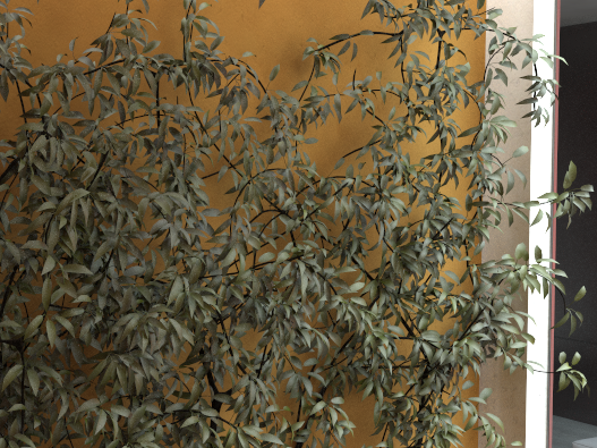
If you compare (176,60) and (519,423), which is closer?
(176,60)

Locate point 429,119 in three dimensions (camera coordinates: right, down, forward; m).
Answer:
(0.48, -0.38, 3.71)

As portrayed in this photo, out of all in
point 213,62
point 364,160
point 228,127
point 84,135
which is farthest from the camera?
point 364,160

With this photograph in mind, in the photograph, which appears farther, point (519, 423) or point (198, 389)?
point (519, 423)

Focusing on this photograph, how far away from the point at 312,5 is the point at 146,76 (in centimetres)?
95

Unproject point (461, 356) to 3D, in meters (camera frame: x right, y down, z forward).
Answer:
(0.58, 0.47, 3.70)

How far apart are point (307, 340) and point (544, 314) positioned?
1.33 meters

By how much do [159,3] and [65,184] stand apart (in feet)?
2.56

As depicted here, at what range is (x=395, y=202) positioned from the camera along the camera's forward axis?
352 centimetres

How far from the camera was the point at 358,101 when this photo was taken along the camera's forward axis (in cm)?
349

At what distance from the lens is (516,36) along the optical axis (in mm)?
3769

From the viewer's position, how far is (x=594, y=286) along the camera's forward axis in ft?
25.3

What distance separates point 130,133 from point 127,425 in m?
0.88

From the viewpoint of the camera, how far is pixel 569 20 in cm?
767

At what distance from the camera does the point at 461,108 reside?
13.5 ft

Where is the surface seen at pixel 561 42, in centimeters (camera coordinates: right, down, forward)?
(202, -140, 794)

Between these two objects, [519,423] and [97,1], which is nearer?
[97,1]

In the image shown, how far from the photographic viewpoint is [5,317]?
9.40ft

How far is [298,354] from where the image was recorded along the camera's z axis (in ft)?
11.0

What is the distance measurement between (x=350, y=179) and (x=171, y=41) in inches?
29.9

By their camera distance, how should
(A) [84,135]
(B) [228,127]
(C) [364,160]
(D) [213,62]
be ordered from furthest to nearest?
(C) [364,160] → (B) [228,127] → (D) [213,62] → (A) [84,135]

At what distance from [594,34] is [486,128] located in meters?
4.47

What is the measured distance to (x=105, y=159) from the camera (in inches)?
114
